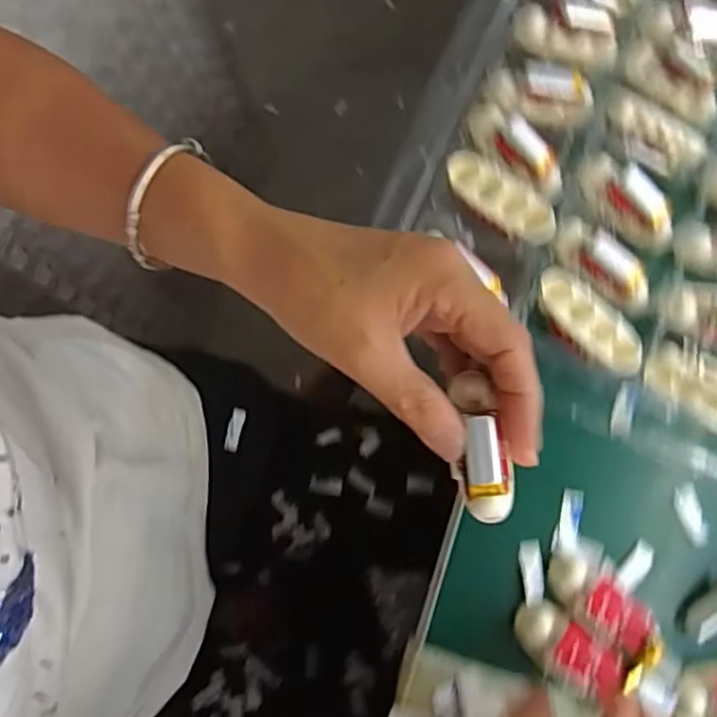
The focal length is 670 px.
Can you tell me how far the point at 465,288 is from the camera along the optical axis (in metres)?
0.263

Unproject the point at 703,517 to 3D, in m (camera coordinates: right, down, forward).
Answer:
(0.188, 0.087, 0.368)

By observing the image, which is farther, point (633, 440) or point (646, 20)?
point (646, 20)

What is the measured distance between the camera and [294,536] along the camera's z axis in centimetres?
52.4

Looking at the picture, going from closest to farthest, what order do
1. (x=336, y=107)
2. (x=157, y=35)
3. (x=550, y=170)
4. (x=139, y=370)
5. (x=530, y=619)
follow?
(x=530, y=619) → (x=550, y=170) → (x=139, y=370) → (x=157, y=35) → (x=336, y=107)

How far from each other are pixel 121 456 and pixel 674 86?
0.400 m

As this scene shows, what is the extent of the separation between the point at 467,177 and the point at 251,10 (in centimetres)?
101.0

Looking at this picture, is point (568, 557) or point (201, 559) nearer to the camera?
point (568, 557)

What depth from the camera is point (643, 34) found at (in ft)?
1.360

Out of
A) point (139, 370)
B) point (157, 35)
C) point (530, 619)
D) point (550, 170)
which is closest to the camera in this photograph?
point (530, 619)

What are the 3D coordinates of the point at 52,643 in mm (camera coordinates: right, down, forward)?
(-151, 140, 331)

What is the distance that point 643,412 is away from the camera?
365 mm

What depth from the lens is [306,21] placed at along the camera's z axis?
1.211 meters

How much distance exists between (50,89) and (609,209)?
0.998 ft

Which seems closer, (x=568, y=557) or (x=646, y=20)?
(x=568, y=557)

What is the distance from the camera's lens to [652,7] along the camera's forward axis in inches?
16.29

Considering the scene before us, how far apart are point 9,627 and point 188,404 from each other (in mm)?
207

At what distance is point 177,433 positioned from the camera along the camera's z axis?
1.439 ft

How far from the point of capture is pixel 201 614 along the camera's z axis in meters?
0.459

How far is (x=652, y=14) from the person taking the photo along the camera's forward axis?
0.414 meters

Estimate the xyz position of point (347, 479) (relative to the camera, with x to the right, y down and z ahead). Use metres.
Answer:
(-0.009, 0.097, 0.539)

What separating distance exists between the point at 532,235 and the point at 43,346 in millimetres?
292

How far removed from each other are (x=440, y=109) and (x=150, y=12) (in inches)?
24.66
